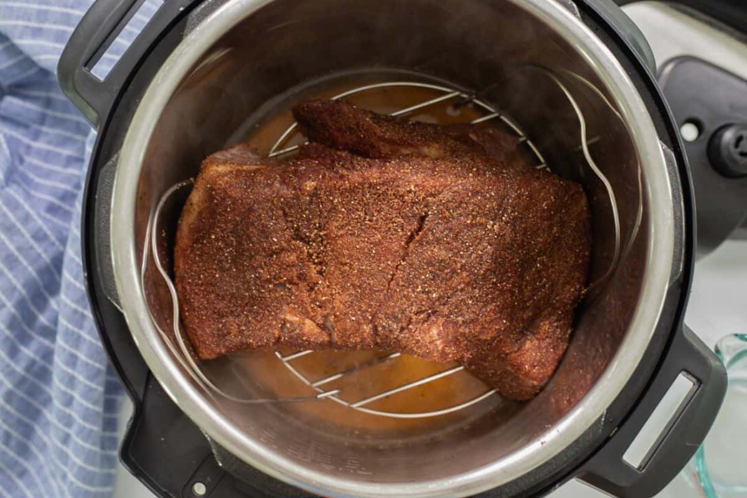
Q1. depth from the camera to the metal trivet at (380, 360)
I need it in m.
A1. Roughly 0.403 metres

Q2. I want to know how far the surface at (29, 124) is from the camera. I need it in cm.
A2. Roughly 43.0 centimetres

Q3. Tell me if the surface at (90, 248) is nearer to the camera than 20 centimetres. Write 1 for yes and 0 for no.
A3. 0

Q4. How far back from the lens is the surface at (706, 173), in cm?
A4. Roughly 39.2 centimetres

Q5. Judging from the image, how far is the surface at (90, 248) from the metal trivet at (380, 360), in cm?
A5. Roughly 13.3 centimetres

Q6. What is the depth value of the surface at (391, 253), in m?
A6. Roughly 0.352 metres

